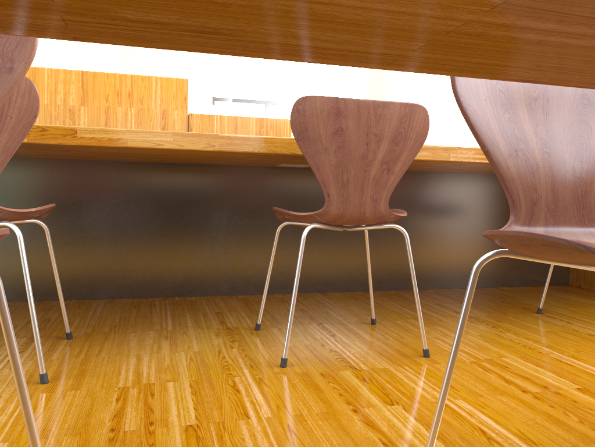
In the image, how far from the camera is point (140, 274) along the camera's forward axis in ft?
6.93

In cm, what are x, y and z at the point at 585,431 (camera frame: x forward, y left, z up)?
(99, -56, -40)

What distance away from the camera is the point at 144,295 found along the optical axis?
212 cm

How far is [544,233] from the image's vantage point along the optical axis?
0.81m

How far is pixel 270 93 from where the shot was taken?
6993 mm

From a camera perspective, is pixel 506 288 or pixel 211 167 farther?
pixel 506 288

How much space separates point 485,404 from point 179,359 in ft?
2.49

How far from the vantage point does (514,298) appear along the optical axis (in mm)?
2302

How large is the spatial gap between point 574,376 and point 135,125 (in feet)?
6.29

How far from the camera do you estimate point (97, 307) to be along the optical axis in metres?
1.94

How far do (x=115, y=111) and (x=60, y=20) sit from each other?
81.0 inches

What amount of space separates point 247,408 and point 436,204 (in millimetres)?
1651

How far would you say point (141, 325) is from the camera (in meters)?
1.69

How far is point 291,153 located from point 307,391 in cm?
68

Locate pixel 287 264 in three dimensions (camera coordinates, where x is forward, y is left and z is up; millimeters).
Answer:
(2273, 42, -181)

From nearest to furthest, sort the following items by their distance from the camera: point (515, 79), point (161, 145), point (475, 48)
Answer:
1. point (475, 48)
2. point (515, 79)
3. point (161, 145)

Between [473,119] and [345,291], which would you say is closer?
[473,119]

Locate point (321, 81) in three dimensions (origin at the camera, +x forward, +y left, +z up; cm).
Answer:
(717, -34, 197)

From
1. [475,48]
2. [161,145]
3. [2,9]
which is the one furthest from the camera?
[161,145]

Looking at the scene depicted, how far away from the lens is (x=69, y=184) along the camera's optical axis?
6.63ft

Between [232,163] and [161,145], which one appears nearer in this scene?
[161,145]

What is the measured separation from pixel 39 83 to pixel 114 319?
3.65 ft

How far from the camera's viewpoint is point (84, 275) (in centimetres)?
206
